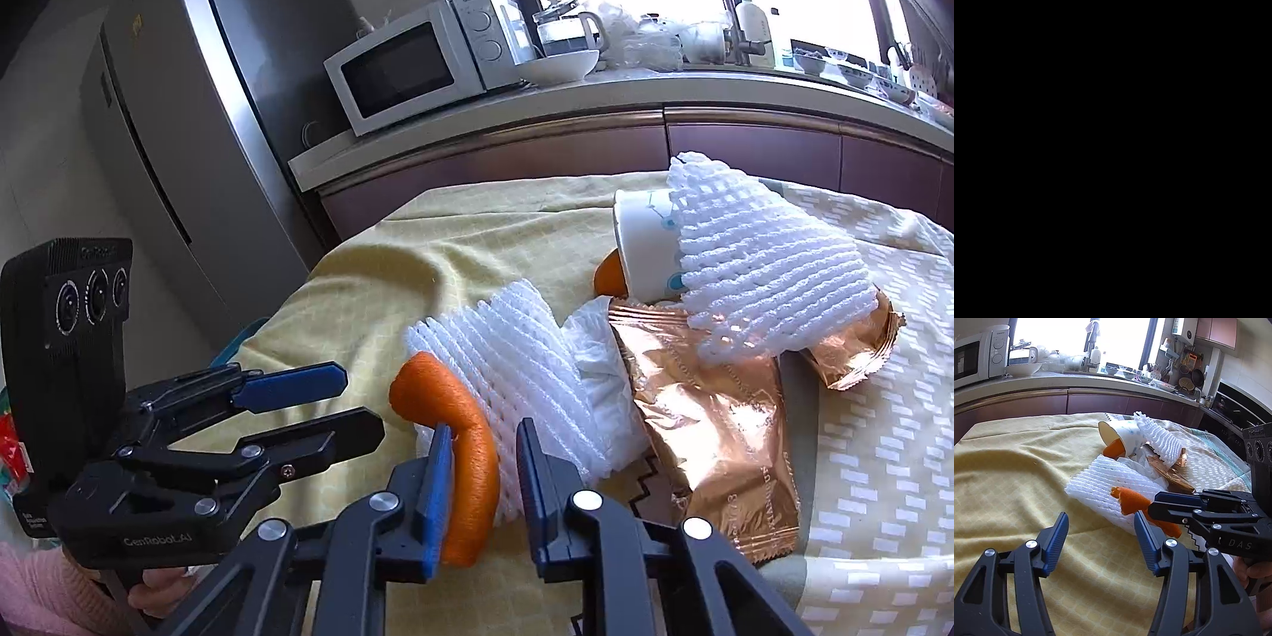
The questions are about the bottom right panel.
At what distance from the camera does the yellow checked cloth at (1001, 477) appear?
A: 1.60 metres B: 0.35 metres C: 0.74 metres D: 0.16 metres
D
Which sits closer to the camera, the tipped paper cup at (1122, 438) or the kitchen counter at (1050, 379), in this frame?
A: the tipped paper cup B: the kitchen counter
A
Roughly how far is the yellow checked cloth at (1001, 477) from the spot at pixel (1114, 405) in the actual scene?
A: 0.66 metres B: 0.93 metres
A
